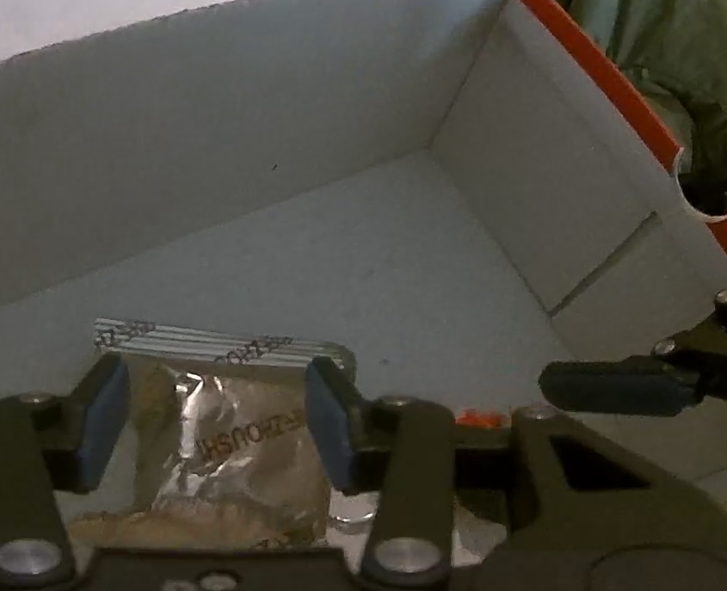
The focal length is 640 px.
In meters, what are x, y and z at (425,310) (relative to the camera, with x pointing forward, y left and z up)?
(0.266, -0.026, -0.007)

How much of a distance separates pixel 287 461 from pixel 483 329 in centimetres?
11.6

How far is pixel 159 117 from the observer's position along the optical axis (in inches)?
7.11

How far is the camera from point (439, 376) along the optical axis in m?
0.255

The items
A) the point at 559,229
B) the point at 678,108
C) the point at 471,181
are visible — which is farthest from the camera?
the point at 678,108

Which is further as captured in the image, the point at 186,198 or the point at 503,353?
the point at 503,353

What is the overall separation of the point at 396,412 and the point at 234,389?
8.7 centimetres

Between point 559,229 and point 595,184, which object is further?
point 559,229

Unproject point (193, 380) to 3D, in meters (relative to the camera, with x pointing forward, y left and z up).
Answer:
(0.181, 0.049, -0.025)

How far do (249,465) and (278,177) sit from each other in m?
0.119

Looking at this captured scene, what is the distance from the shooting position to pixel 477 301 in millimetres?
277

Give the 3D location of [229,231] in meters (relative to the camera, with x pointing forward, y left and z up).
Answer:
(0.253, 0.054, 0.025)

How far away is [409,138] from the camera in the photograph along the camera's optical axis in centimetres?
28.7

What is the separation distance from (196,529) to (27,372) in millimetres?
89

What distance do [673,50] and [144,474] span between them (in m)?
0.566

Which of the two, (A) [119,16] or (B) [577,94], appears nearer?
(B) [577,94]

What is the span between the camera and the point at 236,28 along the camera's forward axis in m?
0.170

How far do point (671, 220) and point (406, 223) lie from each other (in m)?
0.118

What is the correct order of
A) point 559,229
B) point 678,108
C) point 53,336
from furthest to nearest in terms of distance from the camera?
point 678,108 → point 559,229 → point 53,336

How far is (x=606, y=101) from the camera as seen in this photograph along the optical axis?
0.702 ft

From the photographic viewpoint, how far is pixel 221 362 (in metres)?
0.202

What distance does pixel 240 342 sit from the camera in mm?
218

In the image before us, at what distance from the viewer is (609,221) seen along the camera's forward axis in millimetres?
237
